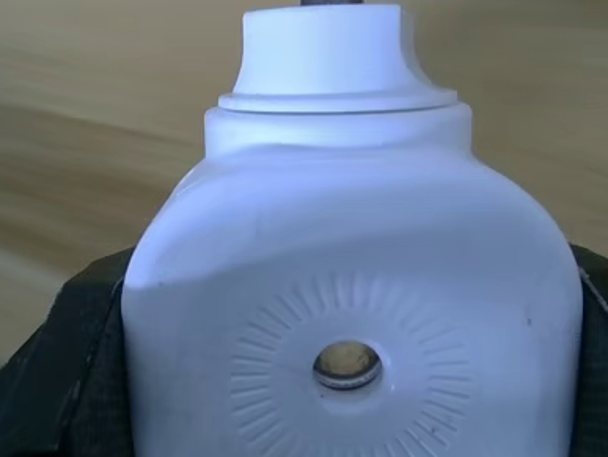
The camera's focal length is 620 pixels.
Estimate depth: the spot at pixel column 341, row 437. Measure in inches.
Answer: 3.1
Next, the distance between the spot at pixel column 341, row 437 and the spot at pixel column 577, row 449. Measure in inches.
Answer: 1.2
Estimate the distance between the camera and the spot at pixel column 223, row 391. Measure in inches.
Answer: 3.0
